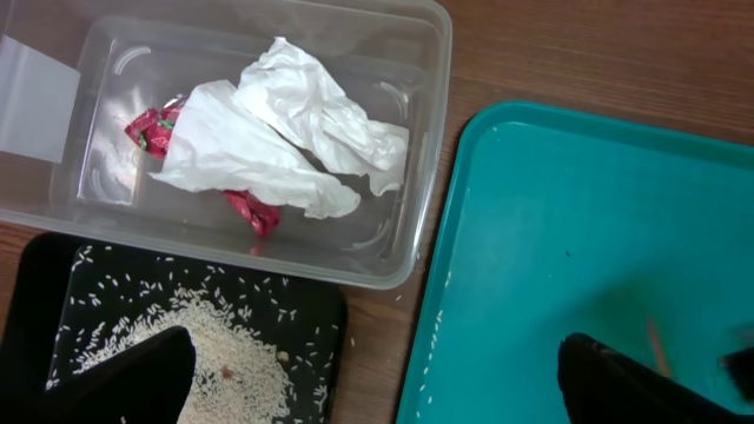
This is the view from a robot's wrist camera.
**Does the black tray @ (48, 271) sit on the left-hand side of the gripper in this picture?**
yes

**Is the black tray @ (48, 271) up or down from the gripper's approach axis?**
down

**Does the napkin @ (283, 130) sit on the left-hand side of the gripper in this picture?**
yes

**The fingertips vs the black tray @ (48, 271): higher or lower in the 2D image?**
lower

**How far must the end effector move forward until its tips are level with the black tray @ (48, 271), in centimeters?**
about 20.7 centimeters

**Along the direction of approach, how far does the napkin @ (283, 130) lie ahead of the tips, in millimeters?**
about 239 millimeters

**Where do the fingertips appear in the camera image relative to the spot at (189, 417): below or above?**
above

